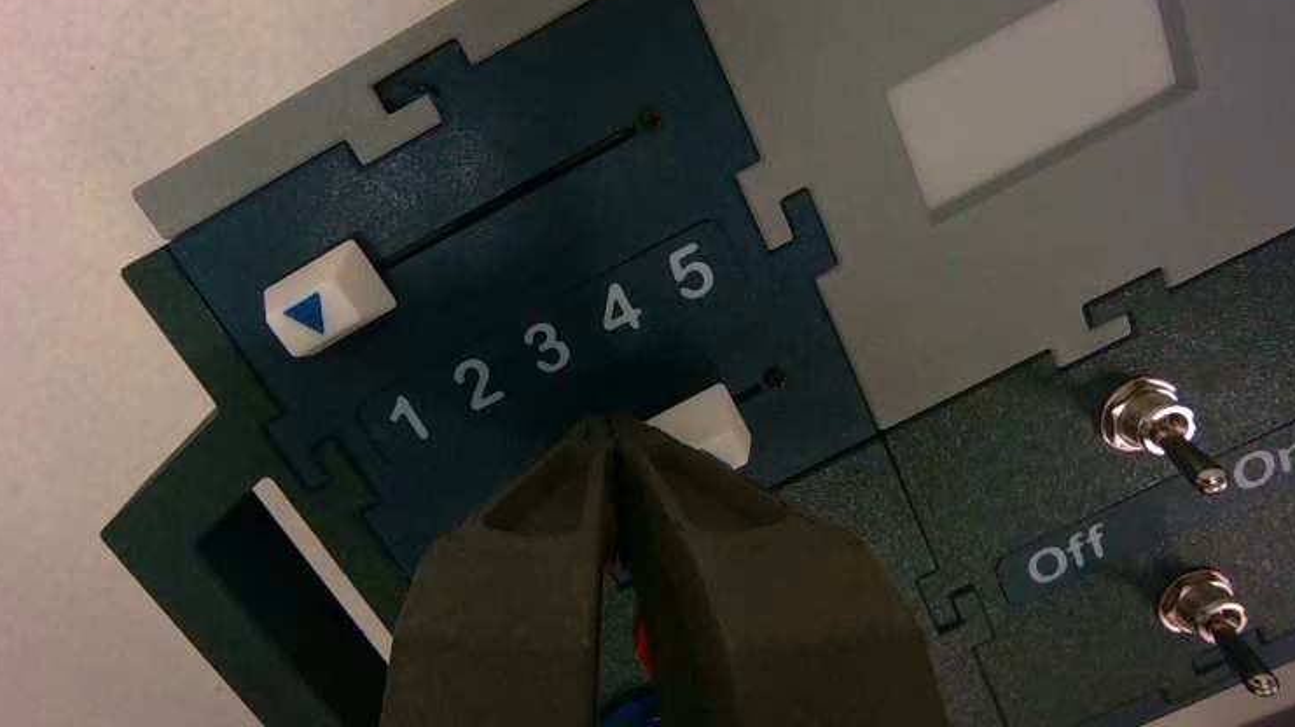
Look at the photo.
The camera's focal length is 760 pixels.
real distance the bottom slider at (703, 422) to the twin top slider at (329, 308)	7.0 cm
required jaw opening for the twin top slider at (329, 308)	1.9 cm
larger camera distance the twin top slider at (329, 308) or the bottom slider at (703, 422)	The bottom slider
